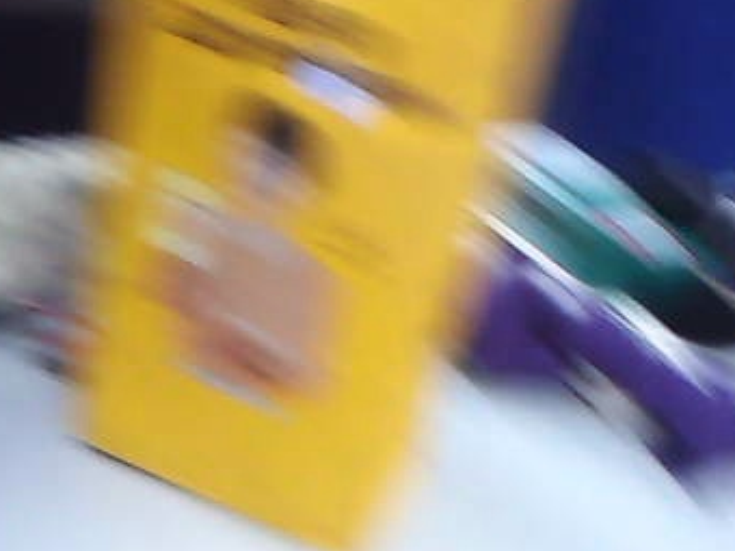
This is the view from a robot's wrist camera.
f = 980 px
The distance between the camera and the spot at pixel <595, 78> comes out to 998 mm.
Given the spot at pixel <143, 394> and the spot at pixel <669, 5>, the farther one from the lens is the spot at pixel <669, 5>.
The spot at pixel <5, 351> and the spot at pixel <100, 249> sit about 143 mm from each other.
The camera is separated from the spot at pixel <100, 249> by 436 mm.
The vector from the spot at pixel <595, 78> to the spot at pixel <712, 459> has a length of 544 mm.
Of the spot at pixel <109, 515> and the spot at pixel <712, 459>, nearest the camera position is the spot at pixel <109, 515>.
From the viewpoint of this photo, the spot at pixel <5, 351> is 542 mm away.
